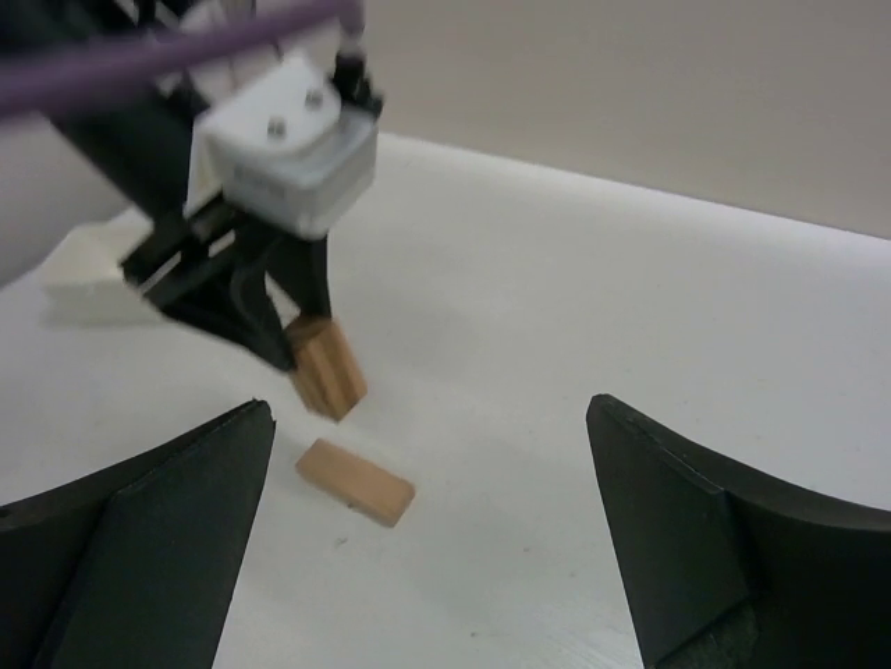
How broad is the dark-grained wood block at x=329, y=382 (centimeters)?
A grasp on the dark-grained wood block at x=329, y=382 requires a jaw opening of about 3.8 centimeters.
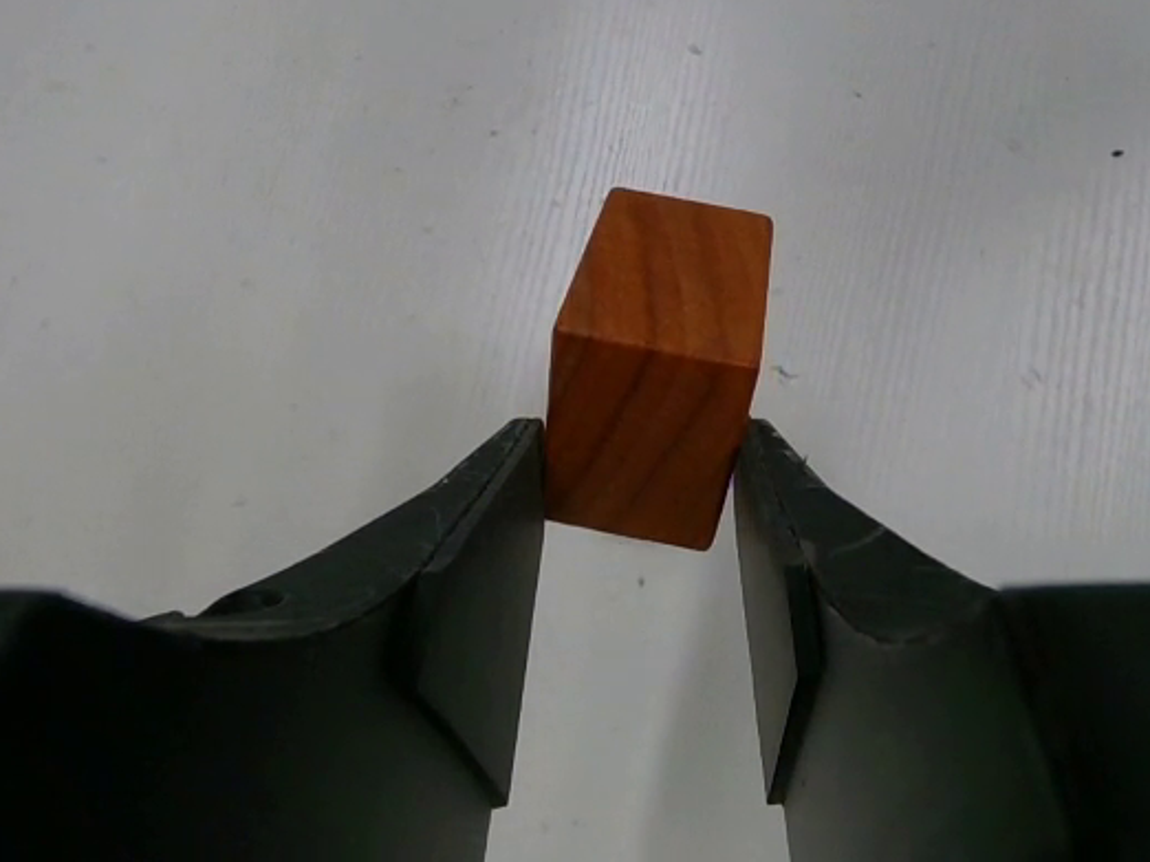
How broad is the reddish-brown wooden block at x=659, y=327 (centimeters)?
A grasp on the reddish-brown wooden block at x=659, y=327 requires a jaw opening of about 2.9 centimeters.
